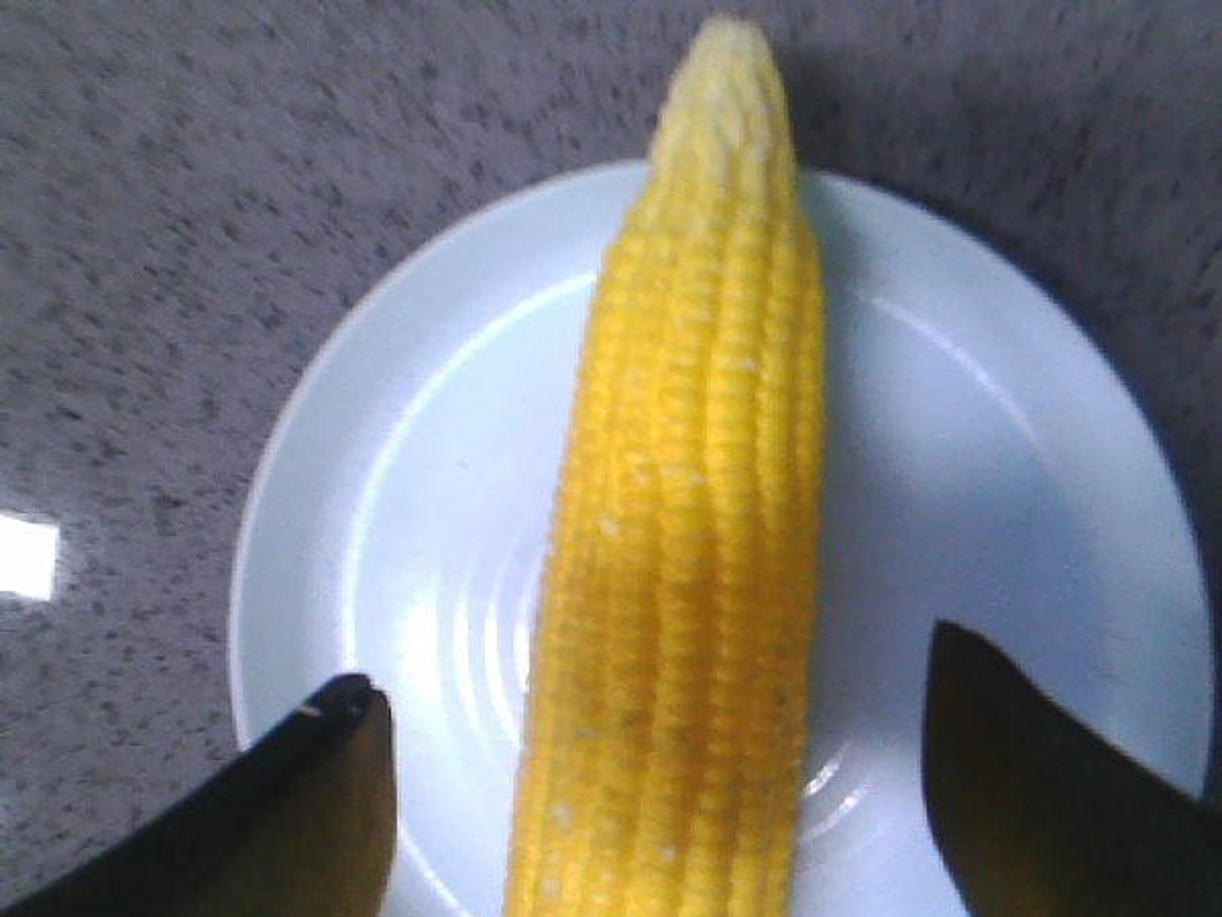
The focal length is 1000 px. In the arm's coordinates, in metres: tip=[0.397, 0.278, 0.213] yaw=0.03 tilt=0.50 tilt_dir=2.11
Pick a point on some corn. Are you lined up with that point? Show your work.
Corn: pixel (658, 783)
Where the gripper would land: (739, 685)
Gap right in the image ≈ -0.013 m
Gap up in the image ≈ -0.016 m
Image right, in the arm's axes = (cos(yaw), sin(yaw)) = (cos(0.03), sin(0.03)) = (1.000, 0.030)
Image up, in the arm's axes = (-sin(yaw), cos(yaw)) = (-0.030, 1.000)
Move = gap right × image right + gap up × image up = -0.013 × (1.000, 0.030) + (-0.016) × (-0.030, 1.000) = (-0.013, -0.016) m
New position = tip + move = (0.397, 0.278) + (-0.013, -0.016) = (0.384, 0.262) m
Distance to move = √((-0.013)² + (-0.016)²) = 0.021 m
Lined up (within 0.02 m)? 0.021 ≥ 0.02, so no
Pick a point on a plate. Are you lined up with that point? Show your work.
Plate: pixel (1003, 500)
Where the gripper would land: (739, 685)
Gap right in the image ≈ 0.043 m
Gap up in the image ≈ 0.029 m
Image right, in the arm's axes = (cos(yaw), sin(yaw)) = (cos(0.03), sin(0.03)) = (1.000, 0.030)
Image up, in the arm's axes = (-sin(yaw), cos(yaw)) = (-0.030, 1.000)
Move = gap right × image right + gap up × image up = 0.043 × (1.000, 0.030) + 0.029 × (-0.030, 1.000) = (0.042, 0.030) m
New position = tip + move = (0.397, 0.278) + (0.042, 0.030) = (0.439, 0.308) m
Distance to move = √(0.042² + 0.030²) = 0.052 m
Lined up (within 0.02 m)? 0.052 ≥ 0.02, so no
